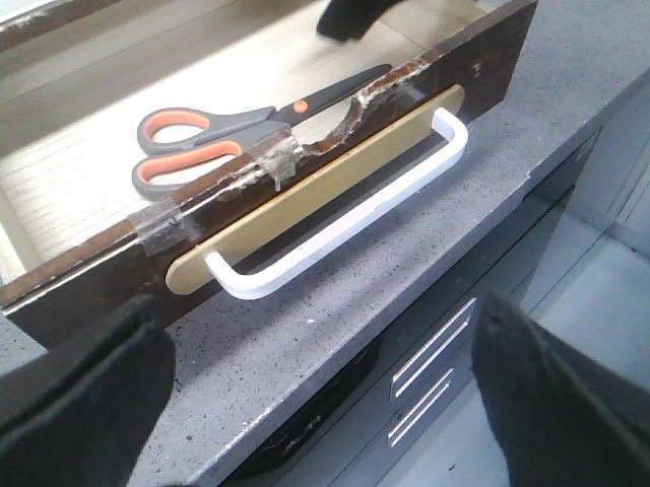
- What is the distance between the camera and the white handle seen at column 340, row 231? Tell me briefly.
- About 9.8 inches.
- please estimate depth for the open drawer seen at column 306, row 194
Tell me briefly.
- About 10.1 inches from the camera.
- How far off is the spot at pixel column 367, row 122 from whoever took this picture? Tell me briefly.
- About 10.3 inches.
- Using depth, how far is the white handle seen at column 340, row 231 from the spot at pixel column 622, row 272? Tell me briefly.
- Approximately 54.7 inches.
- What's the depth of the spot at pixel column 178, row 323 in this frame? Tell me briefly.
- Close to 15.2 inches.
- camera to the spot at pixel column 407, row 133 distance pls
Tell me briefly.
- Maybe 11.2 inches.
